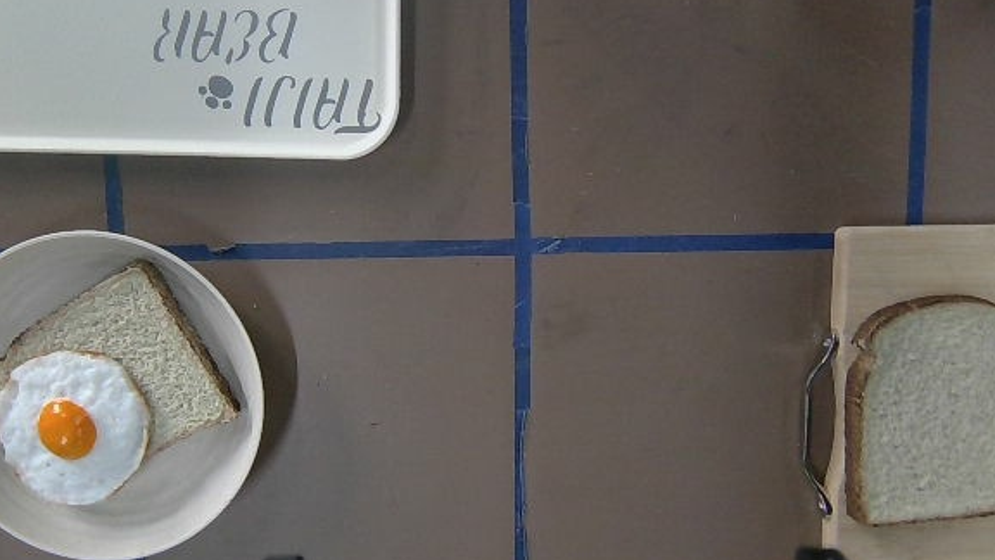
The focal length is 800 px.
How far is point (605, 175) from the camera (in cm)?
47.9
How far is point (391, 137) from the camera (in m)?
0.476
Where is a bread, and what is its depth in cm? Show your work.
Location: (937, 382)
Opposite edges: (932, 298), (941, 517)
Apparent span = sqrt((941 - 932)**2 + (517 - 298)**2) = 219 px
Real span ~ 13.3 cm
Distance from the camera = focal length * real span / apparent span = 800 * 13.3 / 219 = 48.6 cm
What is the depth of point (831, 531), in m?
0.497
